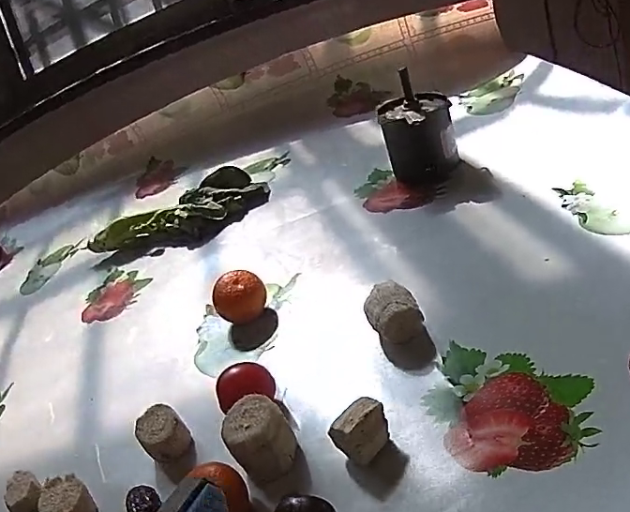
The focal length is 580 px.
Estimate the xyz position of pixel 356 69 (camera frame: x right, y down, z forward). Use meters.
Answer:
(0.043, -0.230, 0.689)

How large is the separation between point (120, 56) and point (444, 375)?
1.375 metres

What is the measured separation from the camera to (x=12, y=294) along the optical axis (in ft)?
1.968

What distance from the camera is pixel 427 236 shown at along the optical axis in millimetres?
385

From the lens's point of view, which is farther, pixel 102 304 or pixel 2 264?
pixel 2 264

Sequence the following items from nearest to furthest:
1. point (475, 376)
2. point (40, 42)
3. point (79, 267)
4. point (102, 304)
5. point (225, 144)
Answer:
point (475, 376), point (102, 304), point (79, 267), point (225, 144), point (40, 42)

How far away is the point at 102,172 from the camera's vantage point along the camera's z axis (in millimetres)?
749

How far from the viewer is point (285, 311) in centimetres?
37.2

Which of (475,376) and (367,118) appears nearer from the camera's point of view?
(475,376)

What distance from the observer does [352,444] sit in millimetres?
237

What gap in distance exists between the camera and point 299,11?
4.110 feet

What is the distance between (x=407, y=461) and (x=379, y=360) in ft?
0.235

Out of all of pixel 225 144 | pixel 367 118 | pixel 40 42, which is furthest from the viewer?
pixel 40 42

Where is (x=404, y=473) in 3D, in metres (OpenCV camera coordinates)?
(0.036, 0.094, 0.235)

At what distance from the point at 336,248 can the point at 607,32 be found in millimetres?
1273

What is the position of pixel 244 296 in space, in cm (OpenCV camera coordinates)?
(-4.5, 2.5, 36.5)

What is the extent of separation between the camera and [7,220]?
2.554 feet

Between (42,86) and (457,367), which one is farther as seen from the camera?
(42,86)

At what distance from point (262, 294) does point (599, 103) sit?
0.985 ft

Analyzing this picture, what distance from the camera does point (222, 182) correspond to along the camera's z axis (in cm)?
54.9

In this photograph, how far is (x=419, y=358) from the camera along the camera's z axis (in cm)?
29.1

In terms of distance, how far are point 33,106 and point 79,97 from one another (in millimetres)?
149

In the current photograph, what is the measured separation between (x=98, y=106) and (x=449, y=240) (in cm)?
117.6
